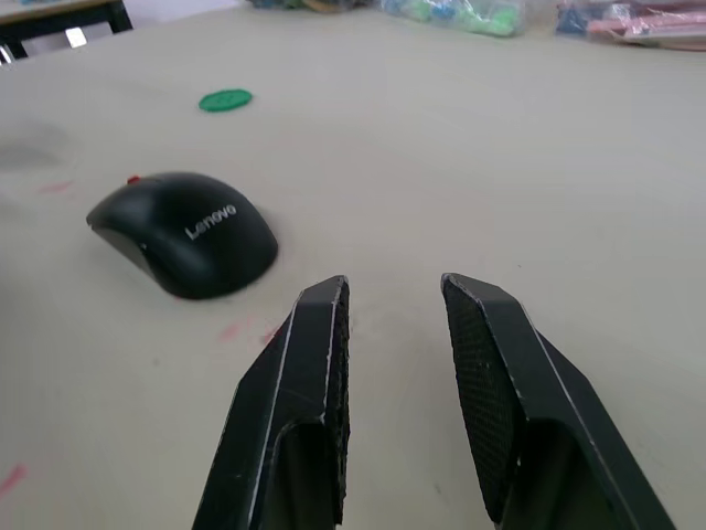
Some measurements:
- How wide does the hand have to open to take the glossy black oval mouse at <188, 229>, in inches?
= 2.3
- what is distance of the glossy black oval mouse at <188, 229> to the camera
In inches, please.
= 7.8
